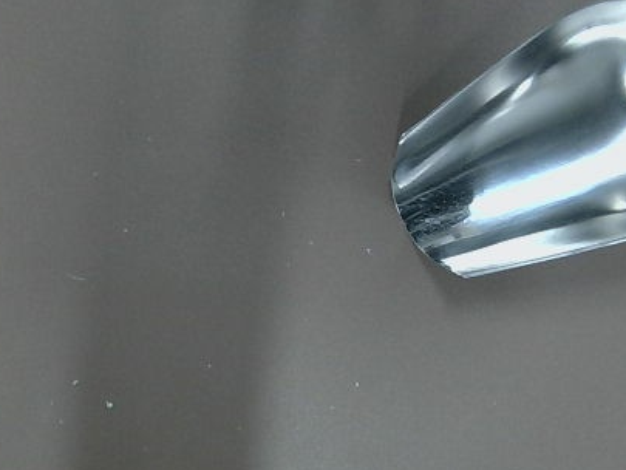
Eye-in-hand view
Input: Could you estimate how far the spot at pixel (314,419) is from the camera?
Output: 0.335 metres
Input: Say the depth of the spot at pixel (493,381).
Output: 0.331 metres
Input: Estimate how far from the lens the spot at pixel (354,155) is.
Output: 0.333 metres
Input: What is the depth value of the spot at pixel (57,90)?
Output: 0.340 metres
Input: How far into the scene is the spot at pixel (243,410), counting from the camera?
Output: 0.337 metres
